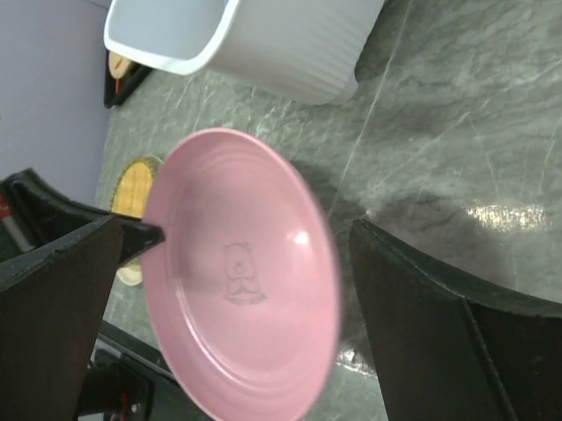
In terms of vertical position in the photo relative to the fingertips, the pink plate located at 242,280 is further down.
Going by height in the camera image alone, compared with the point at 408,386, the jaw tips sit higher.
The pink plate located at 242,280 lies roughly 139 mm from the fingertips.
